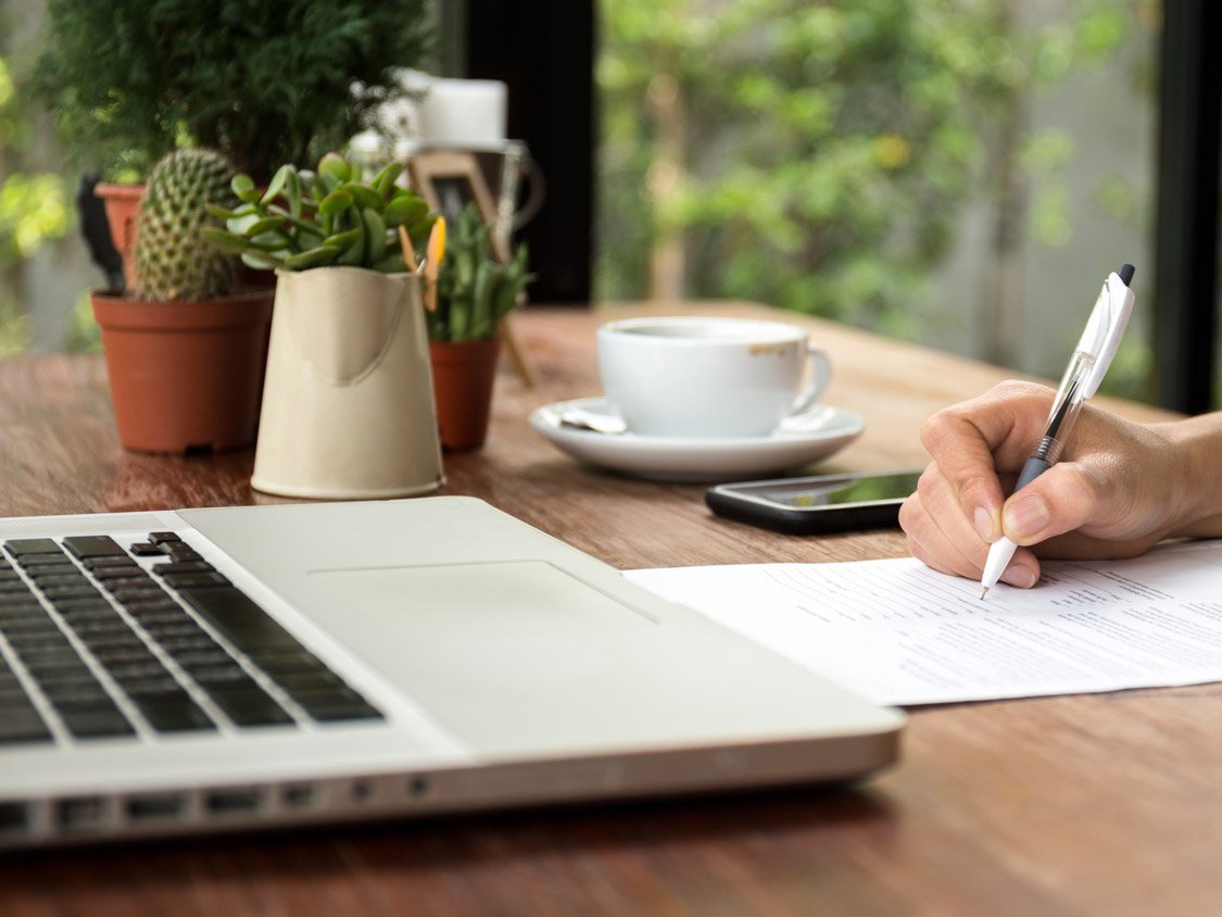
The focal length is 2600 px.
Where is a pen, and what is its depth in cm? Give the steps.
Position in the image: (1071, 398)
Edge pixels: (980, 600), (1133, 267)
Span in the image = √((1133 - 980)² + (600 - 267)²) = 366 px
Physical span ≈ 14.0 cm
Depth = focal length · physical span / span in the image = 2600 · 14.0 / 366 = 99.5 cm
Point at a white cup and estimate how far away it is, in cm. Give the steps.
Position in the image: (709, 375)
Edge pixels: (600, 372), (830, 378)
Span in the image = √((830 - 600)² + (378 - 372)²) = 230 px
Physical span ≈ 10.5 cm
Depth = focal length · physical span / span in the image = 2600 · 10.5 / 230 = 118.7 cm
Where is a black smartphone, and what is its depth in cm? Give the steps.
Position in the image: (817, 500)
Edge pixels: (707, 506), (915, 490)
Span in the image = √((915 - 707)² + (506 - 490)²) = 209 px
Physical span ≈ 8.7 cm
Depth = focal length · physical span / span in the image = 2600 · 8.7 / 209 = 108.2 cm
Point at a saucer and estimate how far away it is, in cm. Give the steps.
Position in the image: (688, 450)
Edge pixels: (531, 424), (847, 443)
Span in the image = √((847 - 531)² + (443 - 424)²) = 317 px
Physical span ≈ 14.4 cm
Depth = focal length · physical span / span in the image = 2600 · 14.4 / 317 = 118.1 cm
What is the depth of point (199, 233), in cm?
116.0
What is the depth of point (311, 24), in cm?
124.2
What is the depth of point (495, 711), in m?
0.745
